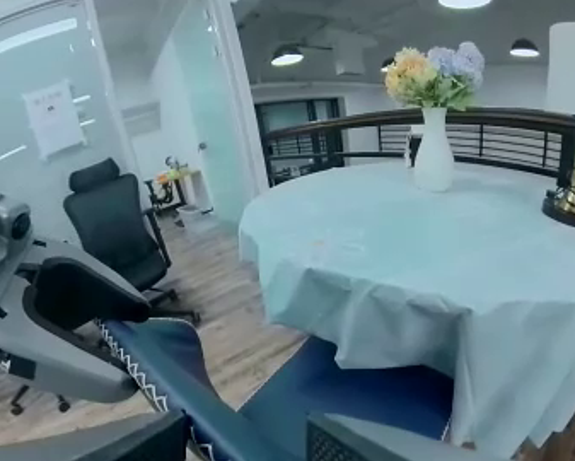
Would you say the spot at (x=268, y=362) sits under 800 millimeters away from the camera?
No
How far into the scene is the spot at (x=151, y=379), counting from the camera? Roughly is fine.
107 millimeters
What is the direct line distance between the spot at (x=268, y=362) and the spot at (x=347, y=248)? Roughly is fine.
908 millimeters
